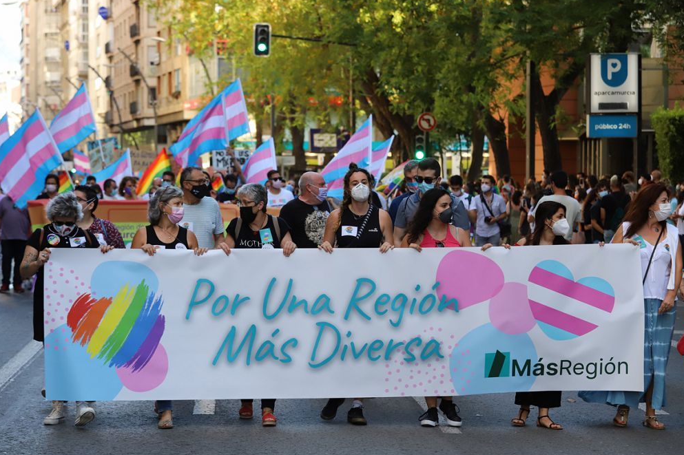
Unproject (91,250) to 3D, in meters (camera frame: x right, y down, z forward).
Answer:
(-1.67, 0.15, 8.11)

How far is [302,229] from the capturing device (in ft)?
30.4

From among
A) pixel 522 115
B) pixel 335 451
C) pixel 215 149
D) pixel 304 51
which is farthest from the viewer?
pixel 304 51

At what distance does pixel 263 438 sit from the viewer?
7.77 m

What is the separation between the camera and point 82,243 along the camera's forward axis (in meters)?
8.48

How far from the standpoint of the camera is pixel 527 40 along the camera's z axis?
2383 centimetres

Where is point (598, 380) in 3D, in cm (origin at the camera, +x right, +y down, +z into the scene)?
(174, 104, 829)

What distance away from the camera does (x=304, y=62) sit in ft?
132

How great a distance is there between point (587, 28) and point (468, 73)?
163 inches

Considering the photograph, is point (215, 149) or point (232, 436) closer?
point (232, 436)

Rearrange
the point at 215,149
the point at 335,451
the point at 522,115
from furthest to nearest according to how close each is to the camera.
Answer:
the point at 522,115 > the point at 215,149 > the point at 335,451

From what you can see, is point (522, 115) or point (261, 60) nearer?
point (522, 115)

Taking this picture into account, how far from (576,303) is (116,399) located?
10.4 feet

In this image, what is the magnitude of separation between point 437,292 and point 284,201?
10034mm

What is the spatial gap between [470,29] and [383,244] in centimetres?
1928

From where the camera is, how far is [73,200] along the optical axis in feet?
27.7

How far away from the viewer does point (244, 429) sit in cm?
808

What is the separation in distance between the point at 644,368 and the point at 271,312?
101 inches

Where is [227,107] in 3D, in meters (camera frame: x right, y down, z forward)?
(-1.94, -2.04, 20.74)

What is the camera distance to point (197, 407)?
29.4 feet

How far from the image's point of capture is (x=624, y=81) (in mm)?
20166

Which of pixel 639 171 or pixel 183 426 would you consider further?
pixel 639 171

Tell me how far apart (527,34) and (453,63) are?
3.77 m
